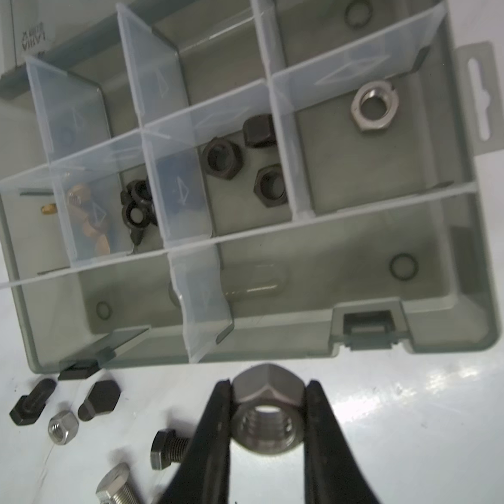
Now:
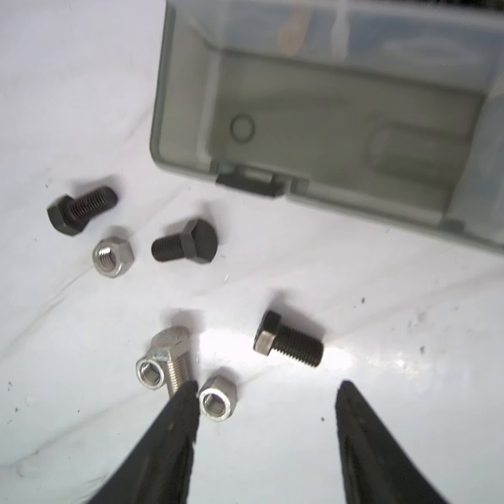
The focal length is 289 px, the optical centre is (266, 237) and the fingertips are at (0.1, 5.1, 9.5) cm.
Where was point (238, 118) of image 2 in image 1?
[99, 305]
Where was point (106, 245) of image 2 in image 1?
[55, 421]
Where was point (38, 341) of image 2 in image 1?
out of view
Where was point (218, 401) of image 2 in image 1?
out of view
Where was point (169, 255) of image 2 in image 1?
[87, 417]
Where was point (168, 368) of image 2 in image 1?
[117, 502]
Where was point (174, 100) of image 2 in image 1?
[41, 326]
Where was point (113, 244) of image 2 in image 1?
[58, 419]
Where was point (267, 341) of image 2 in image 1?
[157, 458]
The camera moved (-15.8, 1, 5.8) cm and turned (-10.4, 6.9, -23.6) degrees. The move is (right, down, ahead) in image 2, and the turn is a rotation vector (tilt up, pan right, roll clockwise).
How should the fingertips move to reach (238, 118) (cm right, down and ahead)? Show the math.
In image 1: (99, 305)
Lens distortion: small
Without the rotation = (99, 305) rotated by (10.4, -6.9, 23.6) degrees = (47, 171)
Shift in x = 47 - 238 = -191 px
Pixels from centre = 47 - 266 = -219 px
Depth = (focal length * move right - pixels from centre * move ahead) / shift = (289 * (-15.8) - (-219) * 5.8) / (-191) = (-4566.2 - (-1270.2)) / (-191) = -3296 / (-191) = 17.3 cm
Right of the camera ~ -1.7 cm
Down from the camera ~ -6.6 cm
Offset = (right, down, depth) - fingertips = (-1.7, -6.6, 17.3) - (0.1, 5.1, 9.5) = (-1.8, -11.7, 7.8) cm
Is that point where the fingertips would close? no
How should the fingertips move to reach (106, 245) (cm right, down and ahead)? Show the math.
In image 1: (55, 421)
Lens distortion: small
Without the rotation = (55, 421) rotated by (10.4, -6.9, 23.6) degrees = (-36, 265)
Shift in x = -36 - 106 = -142 px
Pixels from centre = -36 - 266 = -302 px
Depth = (focal length * move right - pixels from centre * move ahead) / shift = (289 * (-15.8) - (-302) * 5.8) / (-142) = (-4566.2 - (-1751.6)) / (-142) = -2814.6 / (-142) = 19.8 cm
Right of the camera = (x - centre x) * depth / focal length = (106 - 266) * 19.8 / 289 = -11.0 cm
Down from the camera = (y - centre y) * depth / focal length = (245 - 237) * 19.8 / 289 = 0.5 cm
Offset = (right, down, depth) - fingertips = (-11.0, 0.5, 19.8) - (0.1, 5.1, 9.5) = (-11.1, -4.6, 10.3) cm
Is that point where the fingertips would close? no
